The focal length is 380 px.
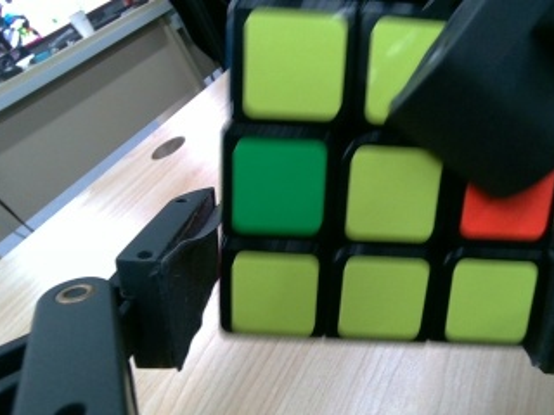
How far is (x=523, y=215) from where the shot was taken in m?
0.07

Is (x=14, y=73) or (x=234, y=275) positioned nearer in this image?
(x=234, y=275)

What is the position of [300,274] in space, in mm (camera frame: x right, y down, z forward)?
(6, 16, 89)

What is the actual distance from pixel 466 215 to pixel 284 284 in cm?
4.5

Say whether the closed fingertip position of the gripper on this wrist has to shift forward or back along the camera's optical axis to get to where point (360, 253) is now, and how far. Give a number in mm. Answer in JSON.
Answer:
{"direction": "back", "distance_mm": 26}

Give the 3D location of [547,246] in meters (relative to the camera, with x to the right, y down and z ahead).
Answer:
(0.053, 0.008, 0.070)

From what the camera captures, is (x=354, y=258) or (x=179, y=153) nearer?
(x=354, y=258)

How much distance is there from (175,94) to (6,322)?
1607 millimetres

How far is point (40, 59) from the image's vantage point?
1.48m

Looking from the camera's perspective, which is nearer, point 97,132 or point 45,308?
point 45,308

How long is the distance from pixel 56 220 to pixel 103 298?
46.1cm

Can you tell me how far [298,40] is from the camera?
2.64 inches

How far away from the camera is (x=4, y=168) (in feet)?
4.39

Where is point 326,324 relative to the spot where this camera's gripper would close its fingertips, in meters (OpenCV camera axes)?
(-0.005, 0.021, -0.022)

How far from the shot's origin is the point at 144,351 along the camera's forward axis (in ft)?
0.25

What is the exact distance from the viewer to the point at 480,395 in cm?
14.6

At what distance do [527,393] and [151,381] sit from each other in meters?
0.19

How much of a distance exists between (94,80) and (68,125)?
0.684 feet

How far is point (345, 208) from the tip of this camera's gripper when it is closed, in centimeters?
2.8

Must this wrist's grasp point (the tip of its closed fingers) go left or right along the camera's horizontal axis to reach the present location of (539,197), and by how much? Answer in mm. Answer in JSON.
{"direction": "right", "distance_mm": 40}

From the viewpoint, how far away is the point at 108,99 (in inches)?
61.82

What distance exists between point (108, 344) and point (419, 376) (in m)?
0.15

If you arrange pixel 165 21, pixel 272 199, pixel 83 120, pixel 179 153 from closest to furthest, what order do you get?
pixel 272 199, pixel 179 153, pixel 83 120, pixel 165 21

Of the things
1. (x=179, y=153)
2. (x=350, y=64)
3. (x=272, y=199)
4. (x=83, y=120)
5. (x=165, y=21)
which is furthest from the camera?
(x=165, y=21)

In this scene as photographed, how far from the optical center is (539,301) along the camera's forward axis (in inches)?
2.81

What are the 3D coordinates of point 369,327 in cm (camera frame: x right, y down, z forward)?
(2.3, 2.9, 9.0)

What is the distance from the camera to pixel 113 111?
1.59m
